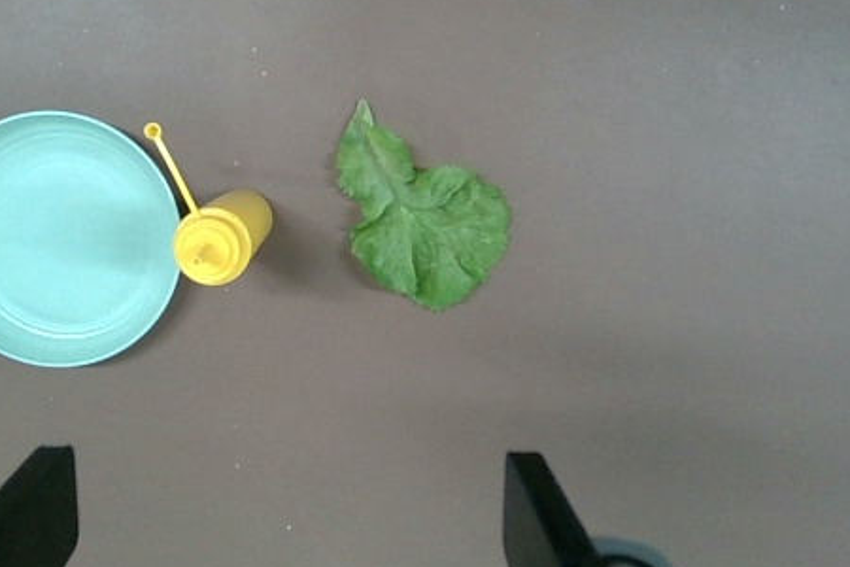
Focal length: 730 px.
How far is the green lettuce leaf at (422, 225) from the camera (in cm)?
57.1
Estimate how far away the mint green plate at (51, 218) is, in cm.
56.8
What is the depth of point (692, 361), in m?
0.59
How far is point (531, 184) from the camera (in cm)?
58.1
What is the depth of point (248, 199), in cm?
53.3
